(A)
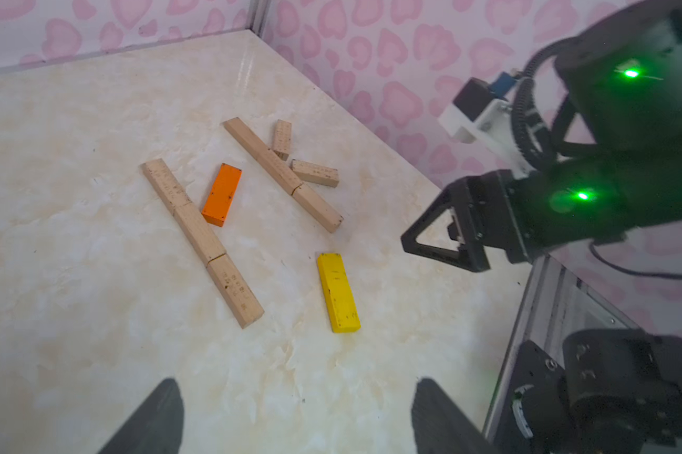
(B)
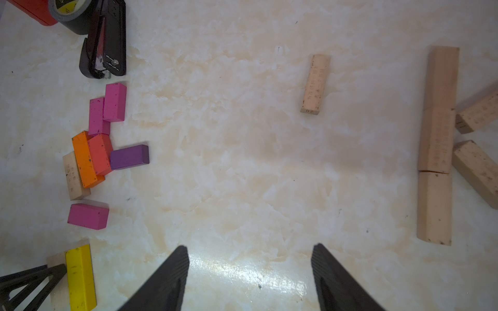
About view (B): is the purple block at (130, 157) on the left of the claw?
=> Yes.
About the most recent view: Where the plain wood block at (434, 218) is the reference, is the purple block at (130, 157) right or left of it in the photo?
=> left
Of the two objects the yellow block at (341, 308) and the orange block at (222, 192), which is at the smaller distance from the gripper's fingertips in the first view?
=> yellow block
